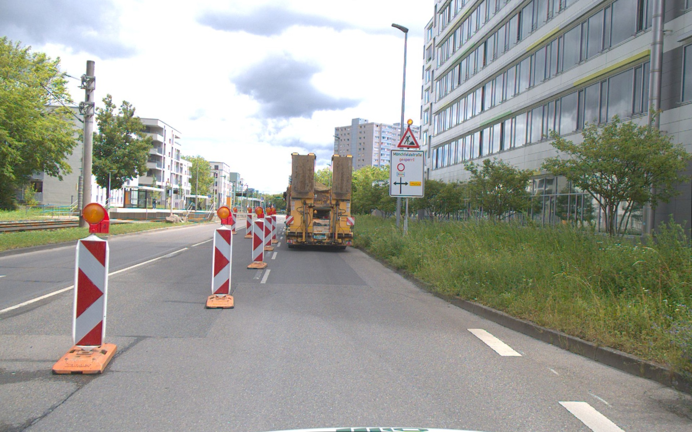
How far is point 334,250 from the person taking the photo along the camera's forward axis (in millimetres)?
22744

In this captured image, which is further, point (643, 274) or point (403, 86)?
point (403, 86)

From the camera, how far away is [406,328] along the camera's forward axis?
7.66m

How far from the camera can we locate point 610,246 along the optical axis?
1007 centimetres

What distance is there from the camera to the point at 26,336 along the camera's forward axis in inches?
264

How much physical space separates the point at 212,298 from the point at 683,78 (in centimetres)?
1986

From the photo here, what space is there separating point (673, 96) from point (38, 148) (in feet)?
196

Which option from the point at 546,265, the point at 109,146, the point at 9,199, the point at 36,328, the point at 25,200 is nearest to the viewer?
the point at 36,328

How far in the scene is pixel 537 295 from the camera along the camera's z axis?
8.08 m

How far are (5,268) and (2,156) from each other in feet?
162

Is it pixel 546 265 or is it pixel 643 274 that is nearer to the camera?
pixel 643 274

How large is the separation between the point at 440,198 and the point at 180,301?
22.5 m

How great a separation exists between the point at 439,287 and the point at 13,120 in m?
57.1

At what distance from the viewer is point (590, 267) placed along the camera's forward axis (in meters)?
9.22

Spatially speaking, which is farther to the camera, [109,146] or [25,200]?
[25,200]

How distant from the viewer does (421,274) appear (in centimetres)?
1299

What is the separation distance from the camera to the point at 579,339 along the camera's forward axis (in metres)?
6.65

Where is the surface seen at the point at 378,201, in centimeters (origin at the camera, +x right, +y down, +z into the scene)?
(225, -84, 4835)

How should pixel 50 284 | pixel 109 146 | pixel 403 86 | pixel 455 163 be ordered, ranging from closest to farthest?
1. pixel 50 284
2. pixel 403 86
3. pixel 455 163
4. pixel 109 146

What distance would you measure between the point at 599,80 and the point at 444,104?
90.8 ft

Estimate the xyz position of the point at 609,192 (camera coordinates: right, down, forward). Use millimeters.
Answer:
(6325, -470, 14276)

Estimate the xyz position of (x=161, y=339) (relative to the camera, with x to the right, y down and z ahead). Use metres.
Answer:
(-2.19, 1.40, 6.71)

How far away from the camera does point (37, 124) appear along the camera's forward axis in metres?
61.6
